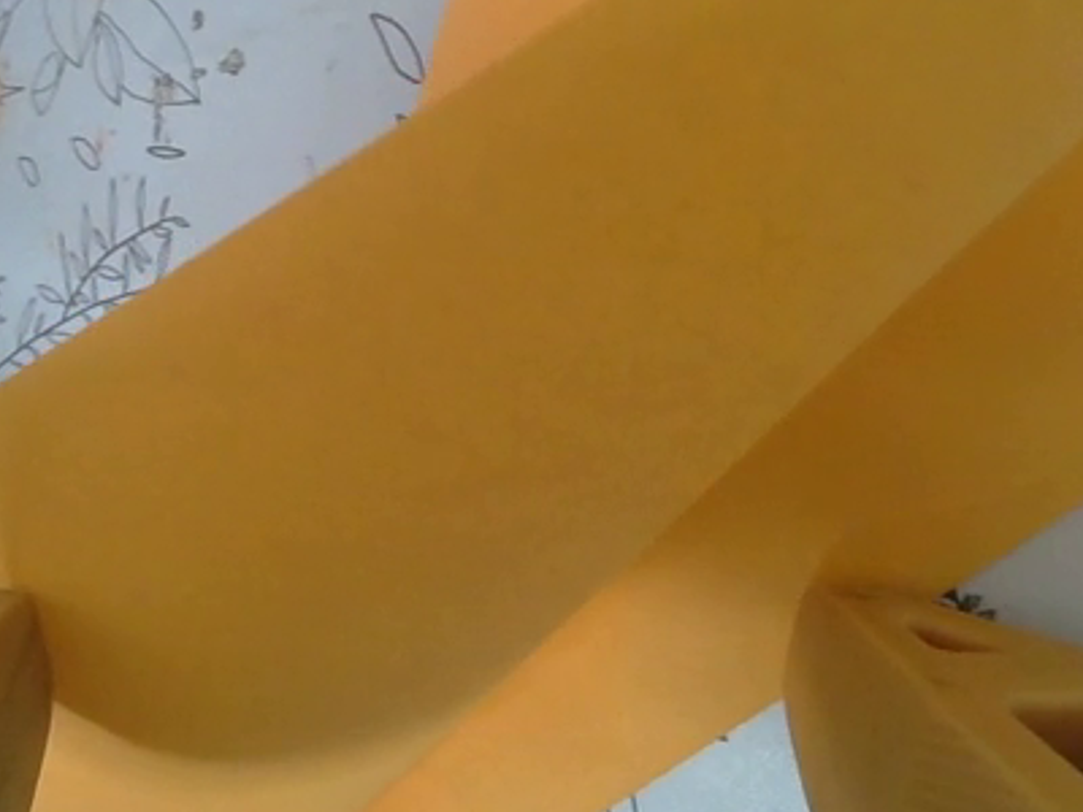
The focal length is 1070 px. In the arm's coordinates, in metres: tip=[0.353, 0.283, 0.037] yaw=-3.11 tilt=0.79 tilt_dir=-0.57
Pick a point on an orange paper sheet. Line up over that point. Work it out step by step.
Orange paper sheet: pixel (415, 407)
Where the gripper would land: (420, 643)
Offset right in the picture ≈ 0.005 m
Offset up in the picture ≈ 0.022 m
Picture right, in the arm's axes = (cos(yaw), sin(yaw)) = (cos(-3.11), sin(-3.11)) = (-1.000, -0.032)
Picture up, in the arm's axes = (-sin(yaw), cos(yaw)) = (0.032, -1.000)
Move = offset right × picture right + offset up × picture up = 0.005 × (-1.000, -0.032) + 0.022 × (0.032, -1.000) = (-0.004, -0.022) m
Target = tip + move = (0.353, 0.283) + (-0.004, -0.022) = (0.349, 0.261) m
Distance to move = √((-0.004)² + (-0.022)²) = 0.022 m
Already lined up (within 0.02 m)? 0.022 ≥ 0.02, so no
